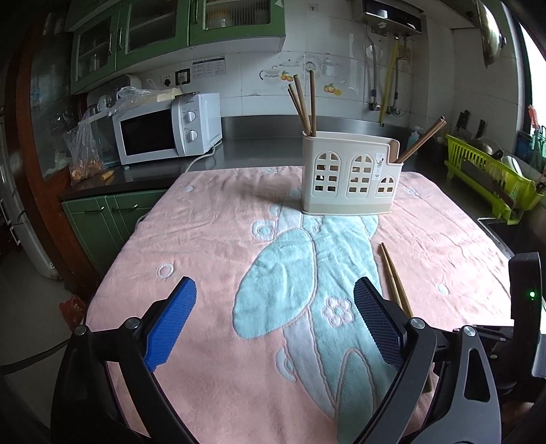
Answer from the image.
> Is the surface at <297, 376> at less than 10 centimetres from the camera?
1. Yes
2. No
2
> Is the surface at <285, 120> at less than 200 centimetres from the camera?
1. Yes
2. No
1
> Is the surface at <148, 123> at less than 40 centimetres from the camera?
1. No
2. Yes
1
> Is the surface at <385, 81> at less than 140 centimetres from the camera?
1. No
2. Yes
2
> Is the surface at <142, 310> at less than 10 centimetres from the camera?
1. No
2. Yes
1
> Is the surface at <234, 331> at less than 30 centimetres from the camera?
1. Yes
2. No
1
